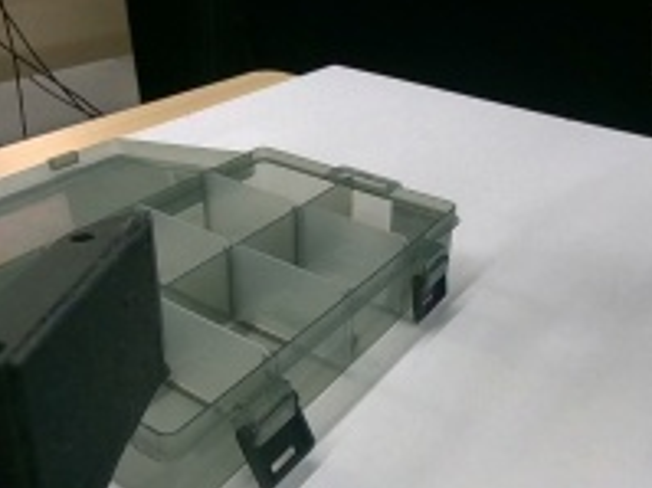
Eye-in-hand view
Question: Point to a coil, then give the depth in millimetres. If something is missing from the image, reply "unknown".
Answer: unknown

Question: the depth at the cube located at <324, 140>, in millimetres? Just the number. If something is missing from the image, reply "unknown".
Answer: unknown

